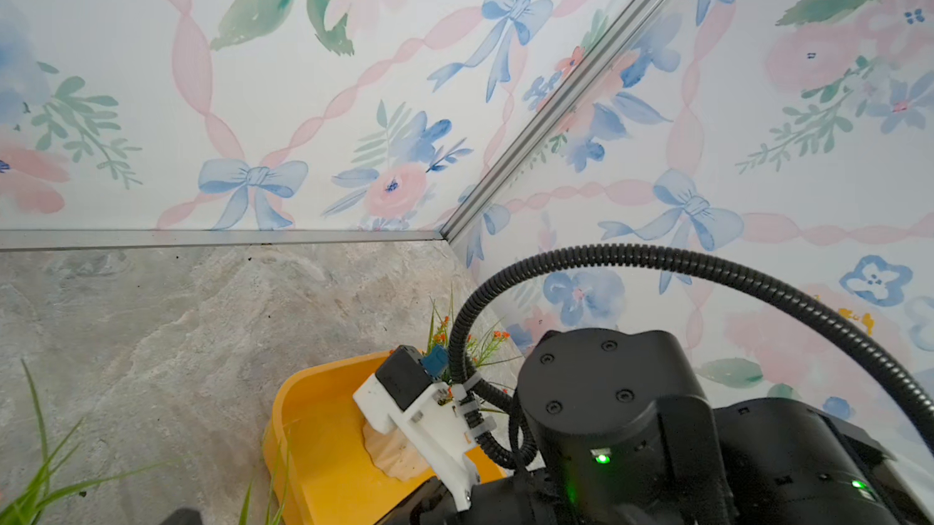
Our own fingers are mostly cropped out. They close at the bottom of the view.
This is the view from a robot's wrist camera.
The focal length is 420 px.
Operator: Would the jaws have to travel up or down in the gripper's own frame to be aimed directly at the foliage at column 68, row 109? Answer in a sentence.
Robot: In the end effector's frame, pointing straight at the foliage at column 68, row 109 requires the gripper to move up.
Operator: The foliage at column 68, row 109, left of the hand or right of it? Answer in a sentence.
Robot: To center on the foliage at column 68, row 109, the arm must translate left.
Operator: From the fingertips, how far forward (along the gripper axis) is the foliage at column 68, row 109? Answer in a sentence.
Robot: The gripper's remaining advance to be level with the foliage at column 68, row 109 is 32.5 cm.
